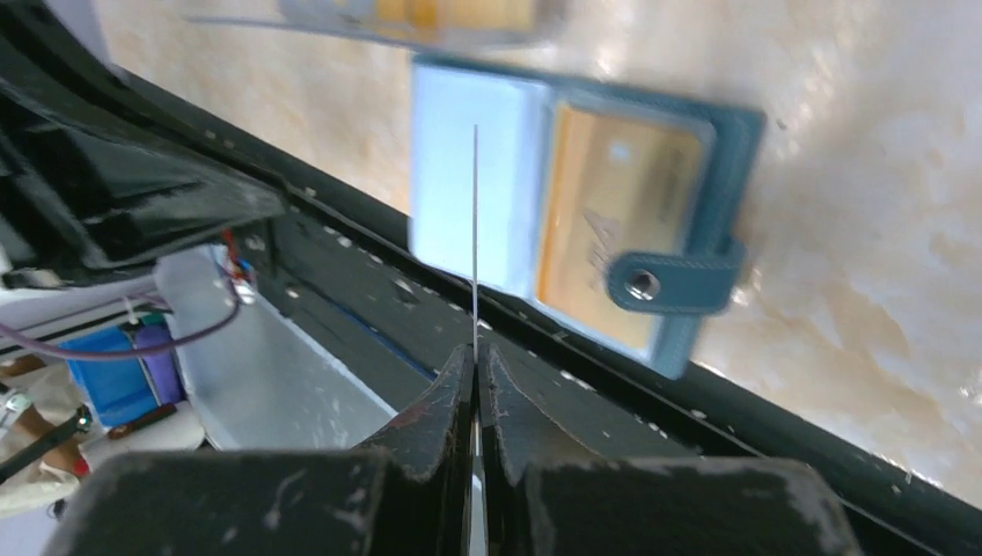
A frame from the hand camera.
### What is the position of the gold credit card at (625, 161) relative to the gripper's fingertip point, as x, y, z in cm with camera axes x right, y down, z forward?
(5.3, -6.4, 3.2)

